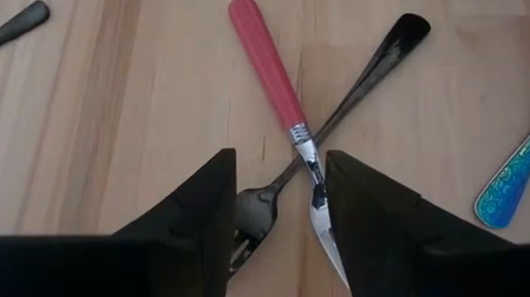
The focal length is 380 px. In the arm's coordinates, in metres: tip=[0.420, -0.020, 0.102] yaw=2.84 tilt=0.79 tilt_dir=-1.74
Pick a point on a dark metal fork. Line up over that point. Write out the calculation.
Dark metal fork: pixel (256, 213)
Spot straight below the gripper: (301, 221)
Error right in the picture ≈ -0.022 m
Error up in the picture ≈ 0.001 m
Picture right, in the arm's axes = (cos(yaw), sin(yaw)) = (cos(2.84), sin(2.84)) = (-0.955, 0.297)
Picture up, in the arm's axes = (-sin(yaw), cos(yaw)) = (-0.297, -0.955)
Move = error right × picture right + error up × picture up = -0.022 × (-0.955, 0.297) + 0.001 × (-0.297, -0.955) = (0.021, -0.007) m
Target = tip + move = (0.420, -0.020) + (0.021, -0.007) = (0.441, -0.027) m
Length of the move = √(0.021² + (-0.007)²) = 0.022 m
Lined up already (within 0.02 m)? 0.022 ≥ 0.02, so no
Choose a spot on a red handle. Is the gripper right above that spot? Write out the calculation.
Red handle: pixel (246, 14)
Spot straight below the gripper: (301, 221)
Error right in the picture ≈ -0.029 m
Error up in the picture ≈ 0.126 m
Picture right, in the arm's axes = (cos(yaw), sin(yaw)) = (cos(2.84), sin(2.84)) = (-0.955, 0.297)
Picture up, in the arm's axes = (-sin(yaw), cos(yaw)) = (-0.297, -0.955)
Move = error right × picture right + error up × picture up = -0.029 × (-0.955, 0.297) + 0.126 × (-0.297, -0.955) = (-0.010, -0.129) m
Target = tip + move = (0.420, -0.020) + (-0.010, -0.129) = (0.410, -0.149) m
Length of the move = √((-0.010)² + (-0.129)²) = 0.129 m
Lined up (within 0.02 m)? 0.129 ≥ 0.02, so no
